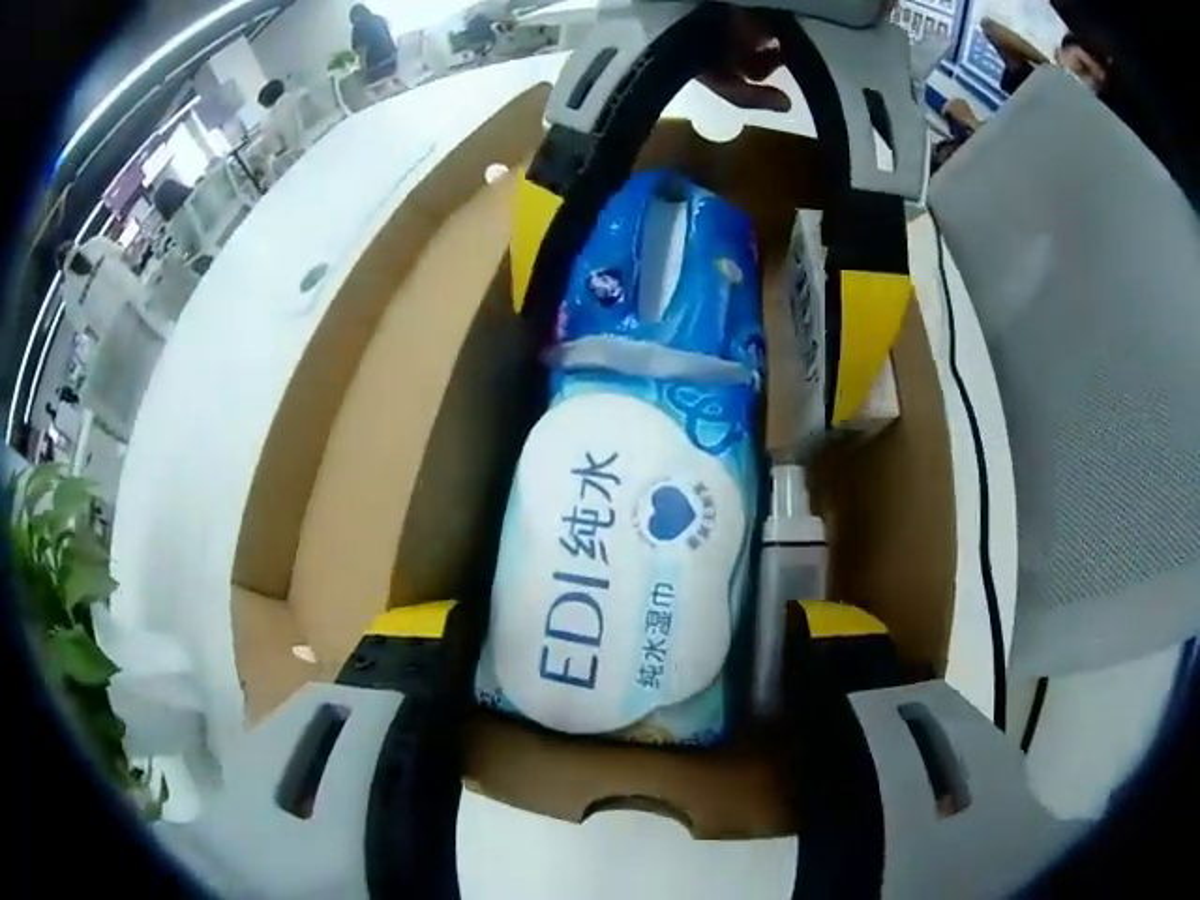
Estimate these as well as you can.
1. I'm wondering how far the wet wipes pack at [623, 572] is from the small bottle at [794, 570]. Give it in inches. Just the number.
2.8
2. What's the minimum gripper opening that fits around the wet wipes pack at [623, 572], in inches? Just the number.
3.1
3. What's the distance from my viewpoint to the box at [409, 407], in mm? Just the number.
122
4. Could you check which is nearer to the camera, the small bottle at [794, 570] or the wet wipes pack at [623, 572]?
wet wipes pack
